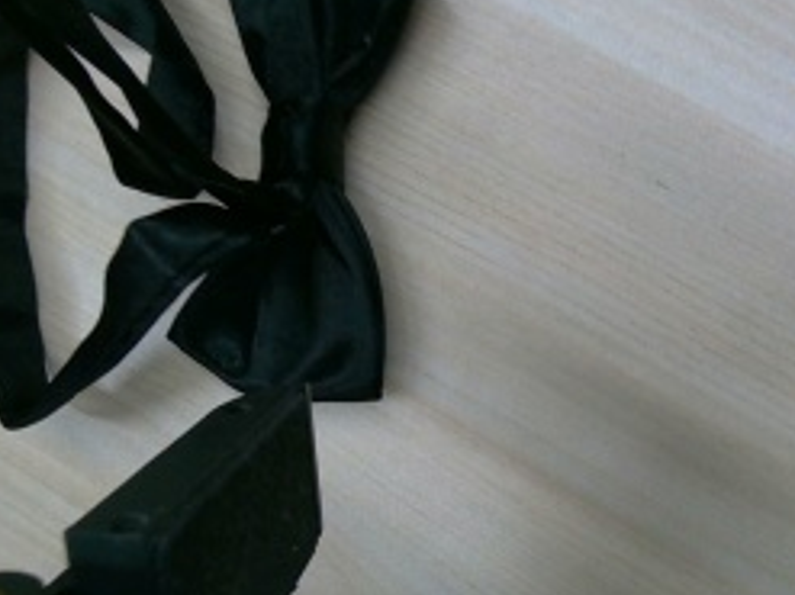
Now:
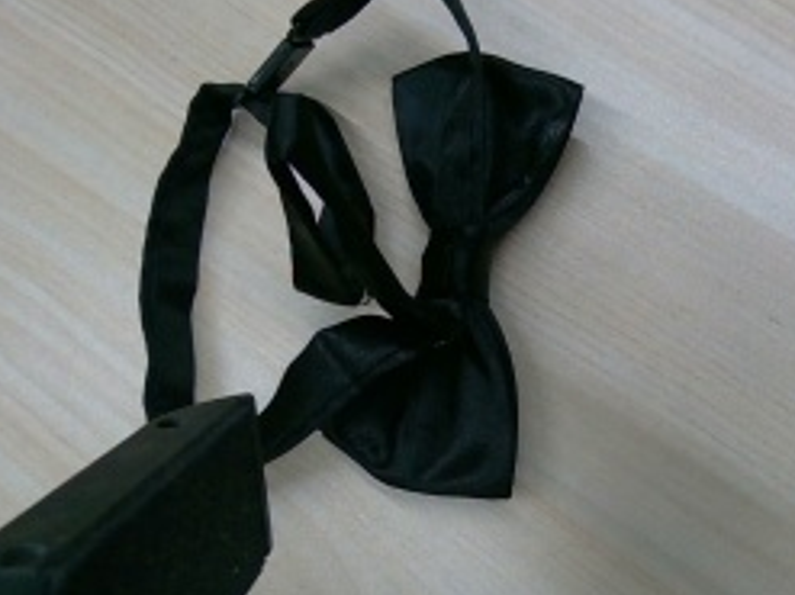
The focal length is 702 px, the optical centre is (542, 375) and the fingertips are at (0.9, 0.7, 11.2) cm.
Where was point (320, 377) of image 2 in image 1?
[141, 273]
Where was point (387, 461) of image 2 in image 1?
[244, 368]
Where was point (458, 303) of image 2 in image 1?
[299, 185]
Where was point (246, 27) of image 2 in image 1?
out of view
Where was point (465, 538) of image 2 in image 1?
[339, 446]
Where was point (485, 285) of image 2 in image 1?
[338, 167]
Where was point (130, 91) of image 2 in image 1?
out of view
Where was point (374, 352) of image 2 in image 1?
[198, 239]
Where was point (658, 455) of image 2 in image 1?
[545, 344]
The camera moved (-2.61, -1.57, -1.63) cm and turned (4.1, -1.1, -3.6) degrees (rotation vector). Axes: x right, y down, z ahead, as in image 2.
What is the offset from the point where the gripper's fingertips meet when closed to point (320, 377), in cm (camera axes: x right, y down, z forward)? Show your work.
Match in image 1: (141, 273)
Lens distortion: small
With the camera's turn undone = (141, 273) rotated by (-4.1, 1.1, 3.6) degrees = (168, 301)
Parallax in x = 168 - 320 = -152 px
Pixels from centre = 168 - 542 = -374 px
Depth = (focal length * move right - pixels from centre * move ahead) / parallax = (702 * (-2.61) - (-374) * (-1.63)) / (-152) = (-1832.22 - 609.62) / (-152) = -2441.84 / (-152) = 16.1 cm
Right of the camera = (x - centre x) * depth / focal length = (320 - 542) * 16.1 / 702 = -5.1 cm
Down from the camera = (y - centre y) * depth / focal length = (377 - 375) * 16.1 / 702 = 0.0 cm
From the fingertips = (right, down, depth) - fingertips = (-5.1, 0.0, 16.1) - (0.9, 0.7, 11.2) = (-6.0, -0.7, 4.9) cm
Between the fingers? no
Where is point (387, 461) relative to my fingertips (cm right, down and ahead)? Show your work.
Match in image 1: (244, 368)
Lens distortion: small
With the camera's turn undone = (244, 368) rotated by (-4.1, 1.1, 3.6) degrees = (259, 400)
Parallax in x = 259 - 387 = -128 px
Pixels from centre = 259 - 542 = -283 px
Depth = (focal length * move right - pixels from centre * move ahead) / parallax = (702 * (-2.61) - (-283) * (-1.63)) / (-128) = (-1832.22 - 461.29) / (-128) = -2293.51 / (-128) = 17.9 cm
Right of the camera = (x - centre x) * depth / focal length = (387 - 542) * 17.9 / 702 = -4.0 cm
Down from the camera = (y - centre y) * depth / focal length = (461 - 375) * 17.9 / 702 = 2.2 cm
From the fingertips = (right, down, depth) - fingertips = (-4.0, 2.2, 17.9) - (0.9, 0.7, 11.2) = (-4.9, 1.5, 6.7) cm
Between the fingers? no
